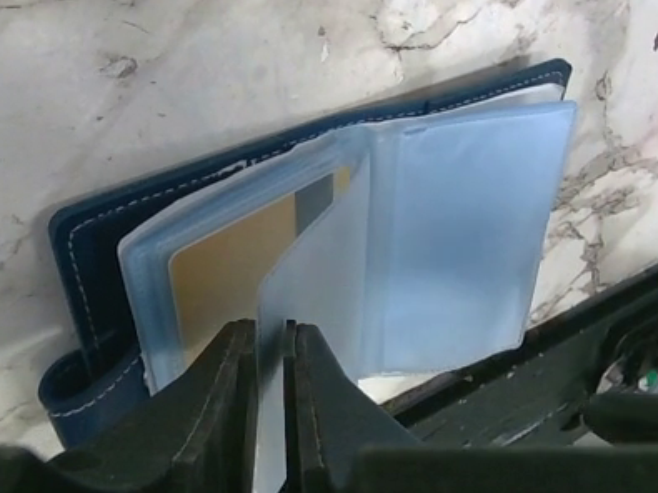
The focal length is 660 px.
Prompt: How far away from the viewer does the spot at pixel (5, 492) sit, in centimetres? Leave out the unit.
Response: 3.5

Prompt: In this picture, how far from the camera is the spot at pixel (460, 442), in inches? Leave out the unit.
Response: 13.4

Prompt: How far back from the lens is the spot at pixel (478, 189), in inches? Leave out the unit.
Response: 7.4

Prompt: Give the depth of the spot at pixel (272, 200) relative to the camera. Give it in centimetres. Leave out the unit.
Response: 14.8

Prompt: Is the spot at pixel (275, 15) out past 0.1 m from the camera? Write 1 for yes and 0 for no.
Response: 1

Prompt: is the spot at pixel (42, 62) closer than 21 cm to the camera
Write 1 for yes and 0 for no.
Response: 1

